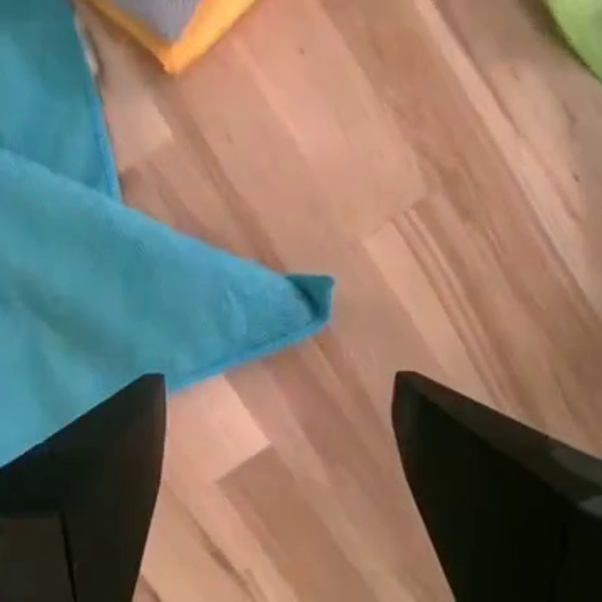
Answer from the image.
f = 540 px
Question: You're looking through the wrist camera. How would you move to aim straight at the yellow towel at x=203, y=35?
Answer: 0.023 m left and 0.081 m up should do it.

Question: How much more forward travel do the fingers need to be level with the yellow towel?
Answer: Around 0.155 m to go.

